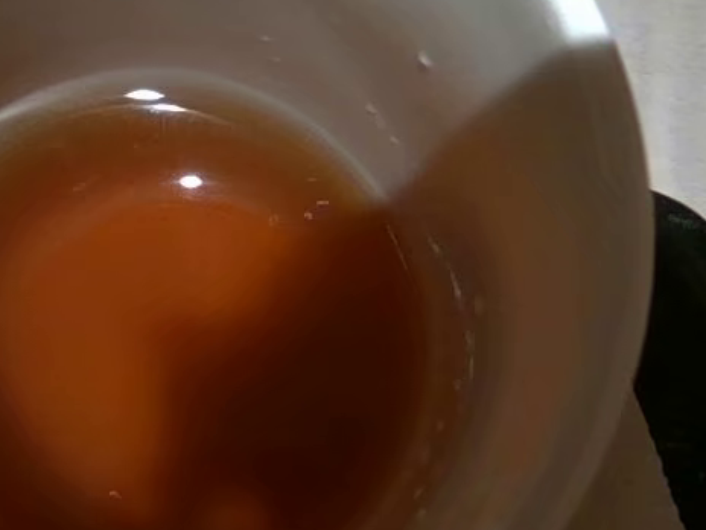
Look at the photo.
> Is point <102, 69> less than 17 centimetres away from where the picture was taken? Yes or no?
Yes
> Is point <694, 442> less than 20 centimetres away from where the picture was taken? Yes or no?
Yes
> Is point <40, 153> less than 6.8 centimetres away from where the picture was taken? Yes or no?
No
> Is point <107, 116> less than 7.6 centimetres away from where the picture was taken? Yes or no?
No
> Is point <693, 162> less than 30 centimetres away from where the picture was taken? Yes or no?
Yes
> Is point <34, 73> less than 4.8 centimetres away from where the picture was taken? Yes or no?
No
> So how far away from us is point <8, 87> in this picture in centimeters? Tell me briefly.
Close to 10.2 centimetres.
